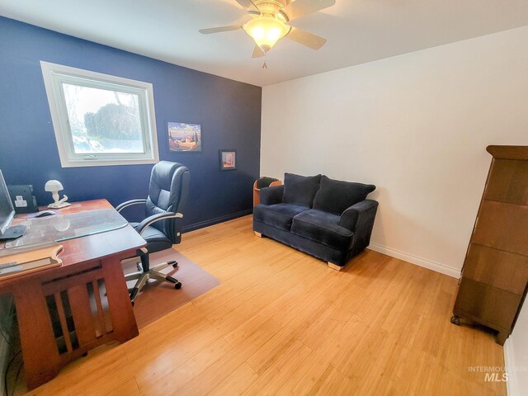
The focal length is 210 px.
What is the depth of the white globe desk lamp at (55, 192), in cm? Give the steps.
Edges: (56, 180), (56, 209)
Real size ≈ 28.3 cm
Apparent size = 209 - 180 = 29 px
Distance = focal length · real size / apparent size = 210 · 28.3 / 29 = 204.9 cm
